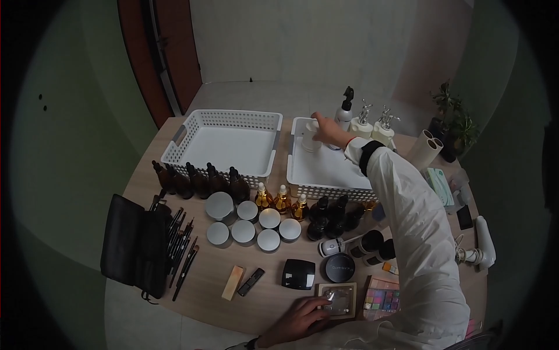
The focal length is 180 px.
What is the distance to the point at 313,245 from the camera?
15.52 inches

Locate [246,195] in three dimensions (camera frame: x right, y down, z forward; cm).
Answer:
(-9.4, 7.2, 44.6)

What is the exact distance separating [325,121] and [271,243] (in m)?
0.326

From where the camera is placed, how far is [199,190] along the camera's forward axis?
44.1 centimetres

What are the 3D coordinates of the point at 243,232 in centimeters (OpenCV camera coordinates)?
(-8.9, 14.3, 36.8)

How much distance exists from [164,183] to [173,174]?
0.062m

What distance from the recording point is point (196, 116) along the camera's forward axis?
58.9 cm

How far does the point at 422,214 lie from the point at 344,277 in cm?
23.1

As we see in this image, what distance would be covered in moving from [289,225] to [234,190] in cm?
14.8

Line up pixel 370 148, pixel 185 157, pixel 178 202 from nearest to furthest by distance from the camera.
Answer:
pixel 370 148 → pixel 178 202 → pixel 185 157

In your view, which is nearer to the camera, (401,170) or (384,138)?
(401,170)

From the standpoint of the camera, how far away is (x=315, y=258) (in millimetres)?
375

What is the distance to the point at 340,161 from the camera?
1.794ft

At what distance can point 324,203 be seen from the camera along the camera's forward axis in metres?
0.370

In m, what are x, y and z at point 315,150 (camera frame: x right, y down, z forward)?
(0.099, -0.053, 0.555)

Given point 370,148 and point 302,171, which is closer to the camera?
point 370,148

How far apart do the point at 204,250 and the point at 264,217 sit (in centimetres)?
17.3

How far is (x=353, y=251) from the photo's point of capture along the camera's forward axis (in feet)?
1.167

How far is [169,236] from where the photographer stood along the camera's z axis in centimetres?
37.2

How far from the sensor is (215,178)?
402 millimetres

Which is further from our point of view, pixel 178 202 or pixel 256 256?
pixel 178 202

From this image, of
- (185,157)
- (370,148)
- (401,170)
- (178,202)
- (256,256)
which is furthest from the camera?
(185,157)

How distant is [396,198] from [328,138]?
0.227m
